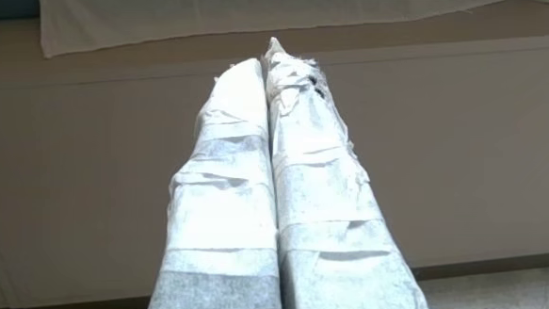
1. farther from camera: the spot at pixel [138, 252] or the spot at pixel [77, 120]?
(A) the spot at pixel [77, 120]
(B) the spot at pixel [138, 252]
B
2. Depth-wise, the spot at pixel [509, 173] or the spot at pixel [140, 112]: which comes first?
(A) the spot at pixel [509, 173]
(B) the spot at pixel [140, 112]
B
3. how far away is the spot at pixel [460, 186] from the camera in this shot
(A) 139.0 cm
(B) 68.1 cm
(C) 33.4 cm
(D) 16.4 cm
B
4. Work out how far the spot at pixel [511, 269] is from the camera's viewpoint.
(A) 149.0 cm
(B) 45.7 cm
(C) 82.5 cm
(D) 269.2 cm
C
5. From the camera, how far is the spot at pixel [414, 110]?
(A) 58.8 cm
(B) 33.1 cm
(C) 18.6 cm
(D) 104.4 cm
A
6. how far away is the spot at pixel [511, 269] from the spot at pixel [509, 173]
(A) 119.0 cm
(B) 36.2 cm
(C) 65.7 cm
(D) 20.0 cm
D
7. What's the distance between the spot at pixel [138, 252] and the spot at pixel [140, 112]?
(A) 20.2 cm
(B) 30.4 cm
(C) 13.5 cm
(D) 45.6 cm
A
